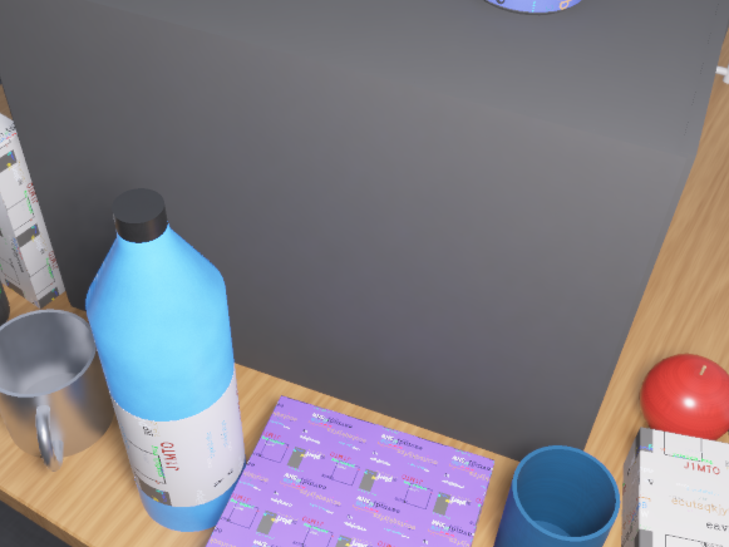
quick q: the bottle located at <168, 365> farther from cam than the mug located at <42, 366>?
no
How far off is the box located at <13, 212> from whoever took this picture in millimetres?
797 mm
Need depth of the point at <720, 70> from the camera. Answer in millimetres.
1004 mm
Depth of the point at <710, 3> from the viewer in millimetres?
638 mm
How far away does the point at <295, 235> sit from the point where this was shot in millimetres?
693 mm
